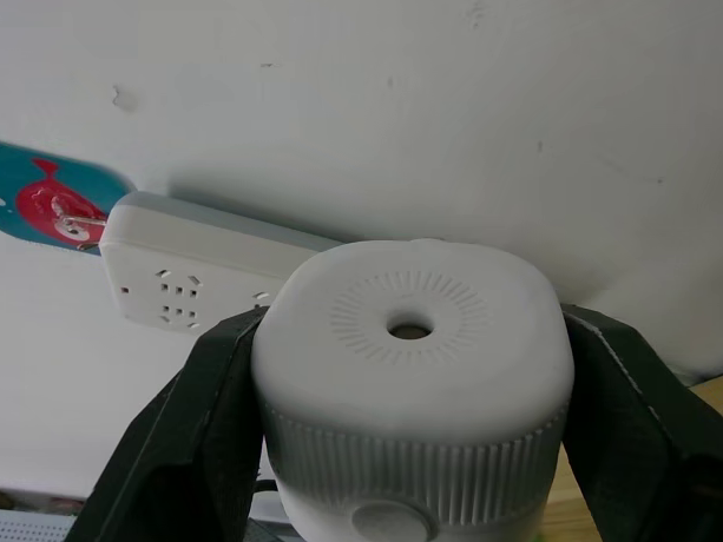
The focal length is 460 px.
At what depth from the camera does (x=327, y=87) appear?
0.150 metres

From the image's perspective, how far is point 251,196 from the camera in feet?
0.640

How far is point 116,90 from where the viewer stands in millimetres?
157

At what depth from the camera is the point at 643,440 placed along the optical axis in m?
0.061

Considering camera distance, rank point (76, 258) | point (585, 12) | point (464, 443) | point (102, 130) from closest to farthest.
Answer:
1. point (464, 443)
2. point (585, 12)
3. point (102, 130)
4. point (76, 258)

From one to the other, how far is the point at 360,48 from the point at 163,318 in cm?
15.9

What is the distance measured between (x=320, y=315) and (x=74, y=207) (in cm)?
17.9

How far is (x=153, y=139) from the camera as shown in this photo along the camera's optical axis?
17.4 cm

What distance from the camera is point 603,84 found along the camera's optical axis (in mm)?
139

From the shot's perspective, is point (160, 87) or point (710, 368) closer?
point (160, 87)

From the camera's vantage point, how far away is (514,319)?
8.0 centimetres

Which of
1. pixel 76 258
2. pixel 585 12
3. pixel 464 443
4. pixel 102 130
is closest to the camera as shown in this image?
pixel 464 443

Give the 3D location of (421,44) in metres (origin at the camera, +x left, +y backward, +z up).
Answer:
(-0.018, -0.135, 0.067)

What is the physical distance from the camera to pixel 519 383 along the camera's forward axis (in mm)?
69

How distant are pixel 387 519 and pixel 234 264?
0.435 ft

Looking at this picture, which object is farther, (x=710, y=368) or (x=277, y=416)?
(x=710, y=368)

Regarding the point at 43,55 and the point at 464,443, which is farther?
the point at 43,55

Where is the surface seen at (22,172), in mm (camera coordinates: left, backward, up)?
(143, -193, 42)

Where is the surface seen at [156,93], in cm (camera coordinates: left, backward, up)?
(7.1, -15.7, 6.1)

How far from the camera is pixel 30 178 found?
0.643 feet

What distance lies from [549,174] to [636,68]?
0.144 feet

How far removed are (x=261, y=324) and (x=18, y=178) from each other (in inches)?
6.96
